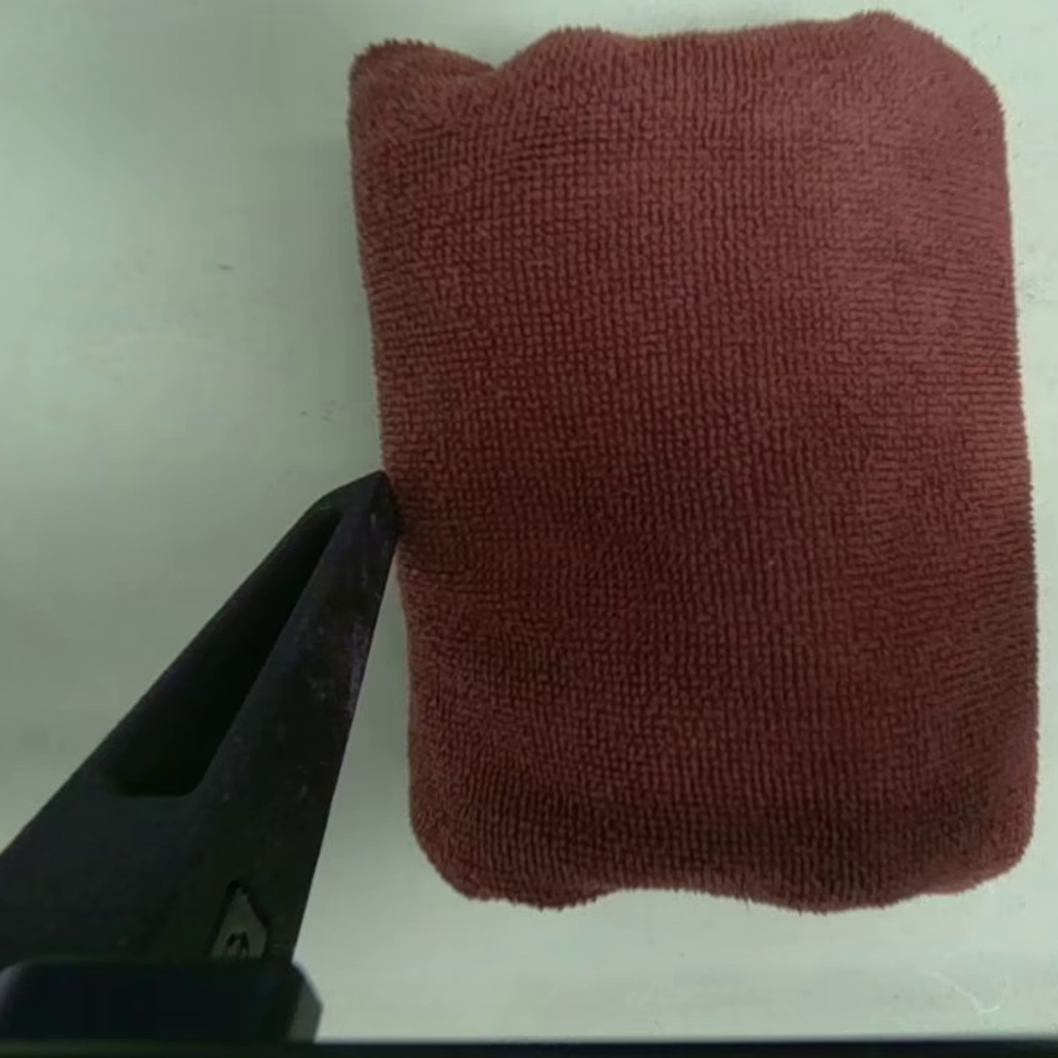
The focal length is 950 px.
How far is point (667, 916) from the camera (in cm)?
17.0
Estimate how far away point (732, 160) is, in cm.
11.1
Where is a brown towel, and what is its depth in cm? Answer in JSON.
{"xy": [689, 225], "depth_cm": 10.9}
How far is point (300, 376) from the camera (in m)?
0.16
